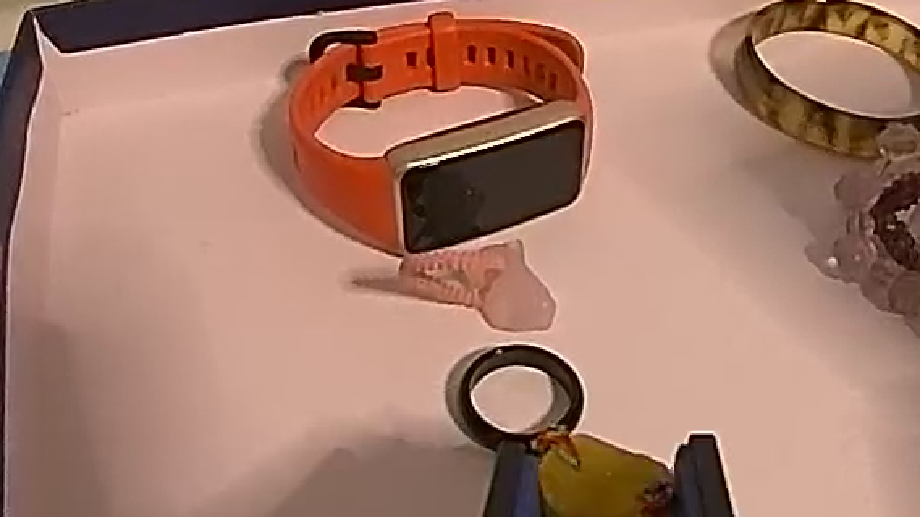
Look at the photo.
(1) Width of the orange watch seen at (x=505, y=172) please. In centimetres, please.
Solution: 6.0 cm
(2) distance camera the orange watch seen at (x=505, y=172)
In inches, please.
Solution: 7.7 in
